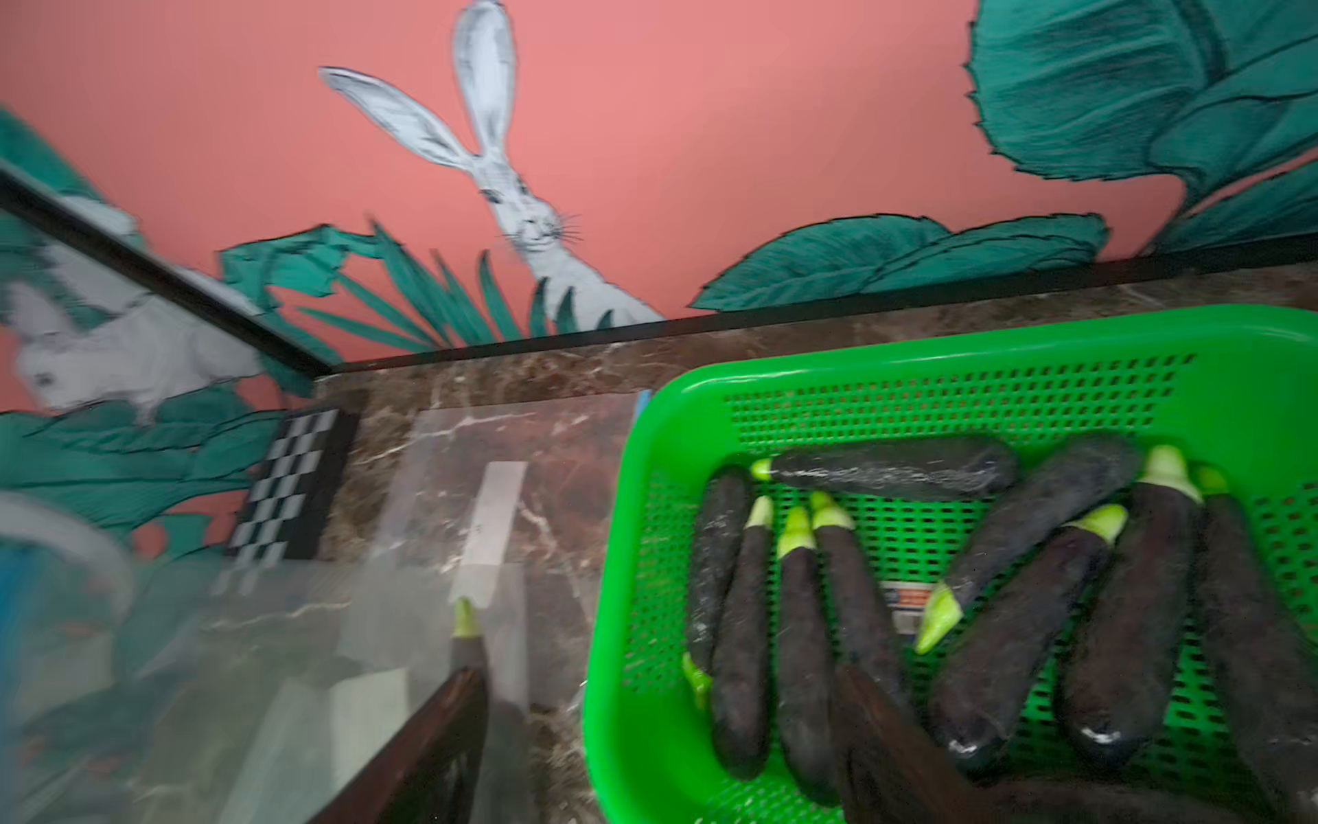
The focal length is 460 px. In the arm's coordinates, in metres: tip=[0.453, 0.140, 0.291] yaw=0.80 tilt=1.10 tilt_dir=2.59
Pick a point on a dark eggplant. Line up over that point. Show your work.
Dark eggplant: at (1119, 667)
Where the gripper would land: (808, 730)
Error right in the image ≈ 0.151 m
Error up in the image ≈ 0.024 m
Image right, in the arm's axes = (cos(yaw), sin(yaw)) = (cos(0.80), sin(0.80)) = (0.697, 0.717)
Image up, in the arm's axes = (-sin(yaw), cos(yaw)) = (-0.717, 0.697)
Move = error right × image right + error up × image up = 0.151 × (0.697, 0.717) + 0.024 × (-0.717, 0.697) = (0.088, 0.125) m
Target = tip + move = (0.453, 0.140) + (0.088, 0.125) = (0.541, 0.265) m
Distance to move = √(0.088² + 0.125²) = 0.153 m
Lined up before the move (within 0.02 m)? 0.153 ≥ 0.02, so no
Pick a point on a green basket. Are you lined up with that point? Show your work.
Green basket: at (1018, 382)
Where the gripper would land: (808, 730)
Error right in the image ≈ 0.151 m
Error up in the image ≈ 0.158 m
Image right, in the arm's axes = (cos(yaw), sin(yaw)) = (cos(0.80), sin(0.80)) = (0.697, 0.717)
Image up, in the arm's axes = (-sin(yaw), cos(yaw)) = (-0.717, 0.697)
Move = error right × image right + error up × image up = 0.151 × (0.697, 0.717) + 0.158 × (-0.717, 0.697) = (-0.008, 0.218) m
Target = tip + move = (0.453, 0.140) + (-0.008, 0.218) = (0.445, 0.358) m
Distance to move = √((-0.008)² + 0.218²) = 0.218 m
Lined up (within 0.02 m)? 0.218 ≥ 0.02, so no
